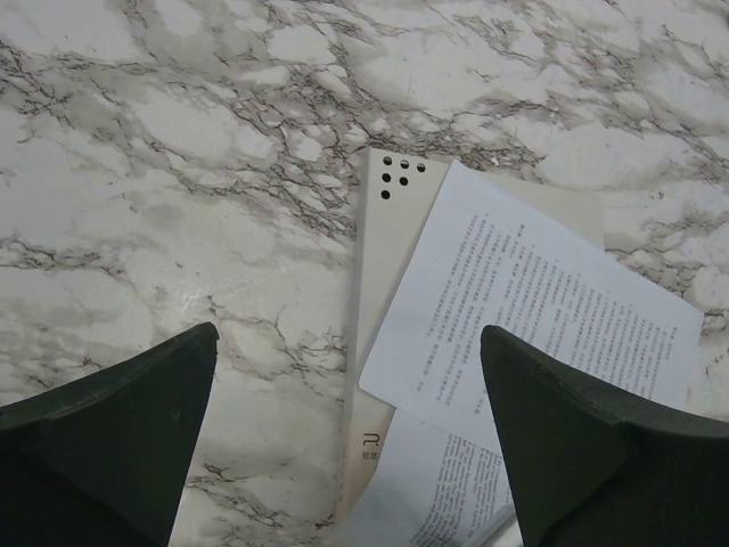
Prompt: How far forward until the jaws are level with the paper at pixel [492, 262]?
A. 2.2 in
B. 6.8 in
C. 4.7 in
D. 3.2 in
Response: B. 6.8 in

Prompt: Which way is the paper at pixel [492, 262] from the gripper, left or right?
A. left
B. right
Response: B. right

